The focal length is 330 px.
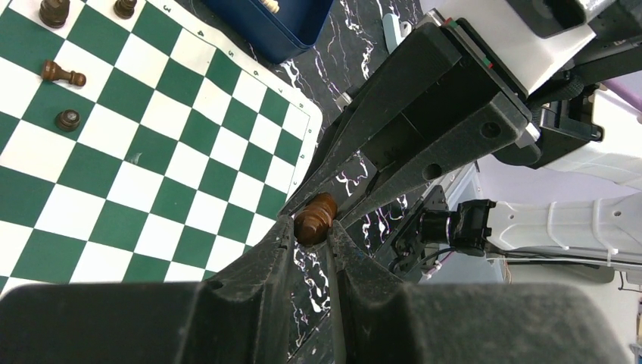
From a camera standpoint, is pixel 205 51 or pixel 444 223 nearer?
pixel 205 51

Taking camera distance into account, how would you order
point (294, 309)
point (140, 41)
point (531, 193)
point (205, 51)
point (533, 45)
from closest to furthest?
point (533, 45) → point (140, 41) → point (205, 51) → point (294, 309) → point (531, 193)

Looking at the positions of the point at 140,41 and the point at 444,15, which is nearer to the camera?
the point at 444,15

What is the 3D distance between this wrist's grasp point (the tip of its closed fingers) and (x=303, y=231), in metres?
0.008

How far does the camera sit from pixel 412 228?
603 millimetres

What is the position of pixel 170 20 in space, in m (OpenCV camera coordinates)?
(-0.142, -0.162, 0.319)

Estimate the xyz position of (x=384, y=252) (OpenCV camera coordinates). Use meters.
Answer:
(0.118, 0.113, 0.555)

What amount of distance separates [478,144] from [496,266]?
906 millimetres

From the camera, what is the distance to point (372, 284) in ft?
0.24

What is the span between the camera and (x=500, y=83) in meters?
0.14

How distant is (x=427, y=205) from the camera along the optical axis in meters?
0.64

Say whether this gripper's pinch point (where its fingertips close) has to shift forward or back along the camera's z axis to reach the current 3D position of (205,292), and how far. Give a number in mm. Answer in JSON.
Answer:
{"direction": "back", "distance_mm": 114}

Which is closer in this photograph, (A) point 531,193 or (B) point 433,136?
(B) point 433,136

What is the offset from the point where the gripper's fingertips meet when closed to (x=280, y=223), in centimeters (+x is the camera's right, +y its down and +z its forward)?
(-1.1, -0.2, -1.8)

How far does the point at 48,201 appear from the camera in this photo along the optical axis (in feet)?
0.83

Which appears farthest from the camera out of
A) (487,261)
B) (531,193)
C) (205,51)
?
(487,261)

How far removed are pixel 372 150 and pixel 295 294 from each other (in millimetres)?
277

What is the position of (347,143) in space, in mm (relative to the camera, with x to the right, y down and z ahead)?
(17, -21, 170)

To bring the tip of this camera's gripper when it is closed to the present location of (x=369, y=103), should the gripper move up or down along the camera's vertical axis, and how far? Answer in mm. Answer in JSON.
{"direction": "up", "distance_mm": 58}

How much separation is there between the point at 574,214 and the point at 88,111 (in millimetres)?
550

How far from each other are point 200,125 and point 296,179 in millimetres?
139

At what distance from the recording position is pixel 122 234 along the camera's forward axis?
0.943 feet

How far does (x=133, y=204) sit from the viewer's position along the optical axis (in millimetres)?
294

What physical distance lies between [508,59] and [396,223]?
1.480 ft

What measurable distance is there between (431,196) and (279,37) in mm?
443

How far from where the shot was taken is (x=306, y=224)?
14.3cm

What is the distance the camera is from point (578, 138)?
0.24 meters
